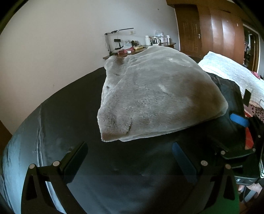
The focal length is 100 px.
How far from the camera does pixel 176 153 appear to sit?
8.8 cm

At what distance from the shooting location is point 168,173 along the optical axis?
11.5 cm

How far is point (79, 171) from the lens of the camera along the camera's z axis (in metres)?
0.135

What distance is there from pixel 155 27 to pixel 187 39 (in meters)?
1.807

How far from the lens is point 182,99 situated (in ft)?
0.457

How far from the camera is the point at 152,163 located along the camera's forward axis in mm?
132

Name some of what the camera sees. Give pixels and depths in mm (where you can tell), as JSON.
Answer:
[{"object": "folded grey fleece garment", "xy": [156, 98], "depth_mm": 145}, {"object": "white textured blanket", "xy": [231, 69]}, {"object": "desk lamp", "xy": [114, 32], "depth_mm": 1472}]

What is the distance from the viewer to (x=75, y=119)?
0.242 meters

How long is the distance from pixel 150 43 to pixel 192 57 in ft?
6.833

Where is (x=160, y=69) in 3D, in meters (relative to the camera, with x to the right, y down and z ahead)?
(0.058, -0.082, 0.188)

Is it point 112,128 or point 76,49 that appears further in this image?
point 76,49

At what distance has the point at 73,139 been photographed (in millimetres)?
192

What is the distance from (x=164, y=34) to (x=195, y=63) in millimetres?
3527

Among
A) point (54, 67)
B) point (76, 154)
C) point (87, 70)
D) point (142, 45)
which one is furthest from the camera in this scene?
point (142, 45)

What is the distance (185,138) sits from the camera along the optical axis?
150mm

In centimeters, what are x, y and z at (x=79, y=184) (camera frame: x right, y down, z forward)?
(-8.8, 12.7, 11.6)

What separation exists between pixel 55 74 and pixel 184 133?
171.5cm

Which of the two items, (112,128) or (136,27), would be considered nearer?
(112,128)
